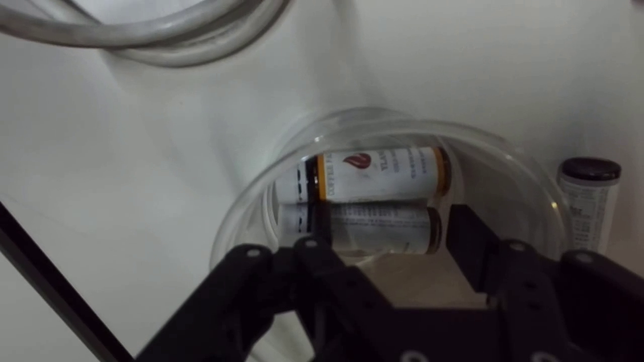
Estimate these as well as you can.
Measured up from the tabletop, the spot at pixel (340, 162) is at 2cm.
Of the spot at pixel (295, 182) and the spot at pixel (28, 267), the spot at pixel (295, 182) is higher.
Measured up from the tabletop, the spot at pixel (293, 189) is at 2cm.
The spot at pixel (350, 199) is 3cm above the tabletop.
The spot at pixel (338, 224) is 3cm above the tabletop.
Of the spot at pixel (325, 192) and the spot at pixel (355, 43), the spot at pixel (355, 43) is lower.
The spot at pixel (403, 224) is 3cm above the tabletop.
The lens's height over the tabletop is 17cm.
